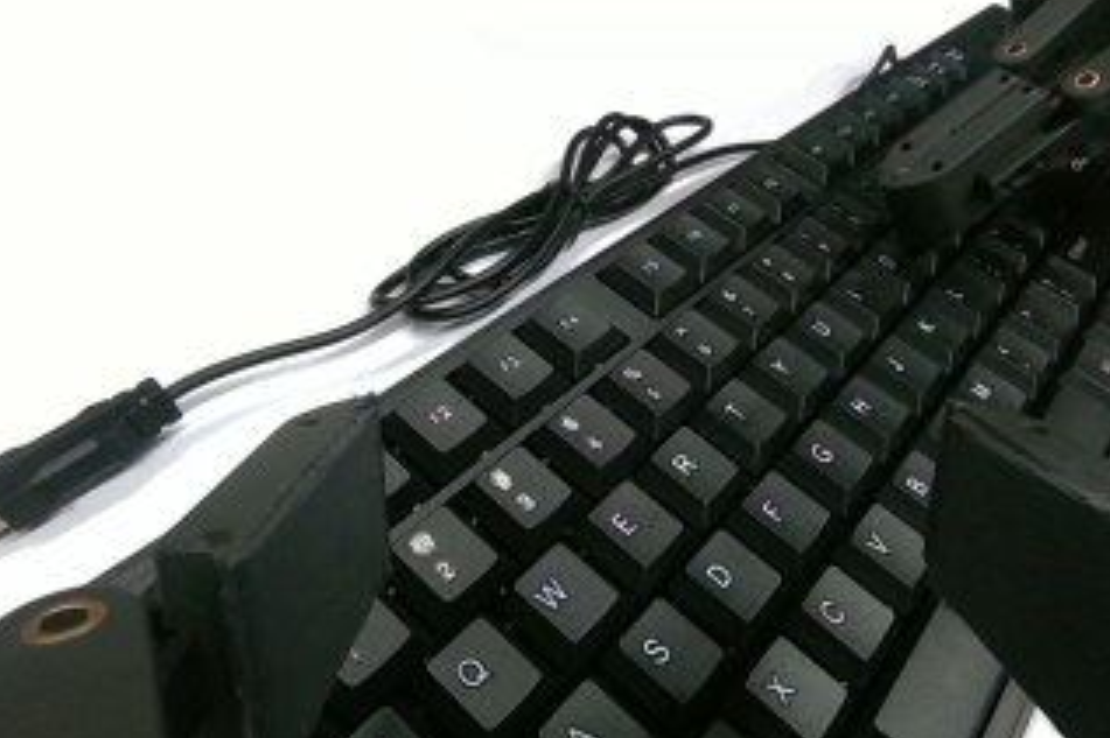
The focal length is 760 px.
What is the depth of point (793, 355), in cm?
17.4
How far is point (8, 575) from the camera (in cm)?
13.4
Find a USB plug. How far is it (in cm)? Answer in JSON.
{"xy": [43, 473], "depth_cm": 13.8}
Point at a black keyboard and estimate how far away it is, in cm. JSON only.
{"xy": [660, 638], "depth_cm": 12.6}
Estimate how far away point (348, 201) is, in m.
0.217
